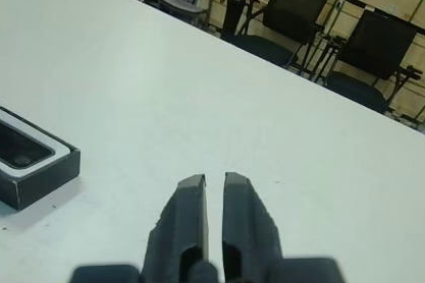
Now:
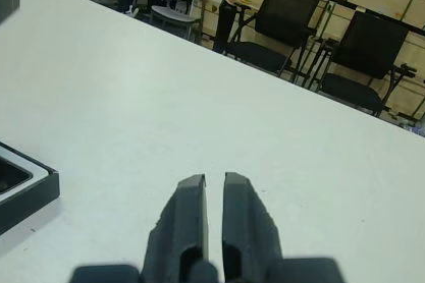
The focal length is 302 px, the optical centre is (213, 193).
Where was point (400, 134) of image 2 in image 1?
[404, 133]
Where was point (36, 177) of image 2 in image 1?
[58, 154]
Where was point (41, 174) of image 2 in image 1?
[63, 151]
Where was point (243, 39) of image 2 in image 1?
[250, 32]
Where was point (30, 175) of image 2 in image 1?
[52, 151]
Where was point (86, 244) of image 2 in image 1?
[106, 224]
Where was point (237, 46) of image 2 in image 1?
[244, 39]
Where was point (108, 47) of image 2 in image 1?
[121, 31]
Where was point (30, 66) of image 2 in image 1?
[44, 45]
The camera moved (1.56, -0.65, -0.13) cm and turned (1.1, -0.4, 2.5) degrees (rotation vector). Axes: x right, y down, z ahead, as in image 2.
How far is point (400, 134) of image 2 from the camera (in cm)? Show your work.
Same point in image 1: (404, 133)
Lens distortion: small
Corrected for the turn = (404, 133) rotated by (-1.1, 0.4, -2.5) degrees = (404, 130)
Disparity in x = 404 - 400 = 4 px, too small to triangulate
Estimated depth ~ 56.9 cm
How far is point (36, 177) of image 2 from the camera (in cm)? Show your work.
Same point in image 1: (58, 154)
Lens distortion: small
Corrected for the turn = (58, 154) rotated by (-1.1, 0.4, -2.5) degrees = (60, 167)
Disparity in x = 60 - 36 = 24 px
Pixels from centre = 60 - 213 = -153 px
Depth = (focal length * move right - pixels from centre * move ahead) / disparity = (302 * 1.56 - (-153) * (-0.13)) / 24 = (471.12 - 19.89) / 24 = 451.23 / 24 = 18.8 cm
